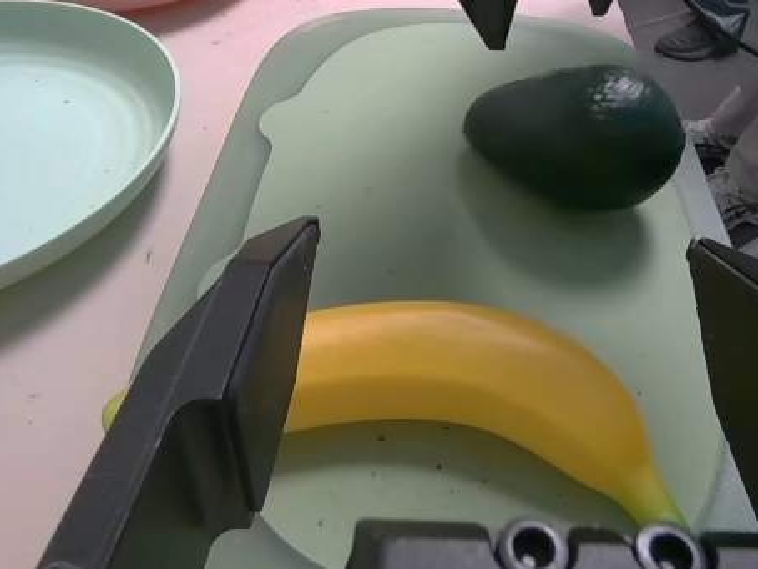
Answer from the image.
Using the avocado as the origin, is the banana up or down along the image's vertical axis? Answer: down
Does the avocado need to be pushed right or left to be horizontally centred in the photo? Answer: left
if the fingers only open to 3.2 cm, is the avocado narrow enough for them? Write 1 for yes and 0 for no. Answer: 0
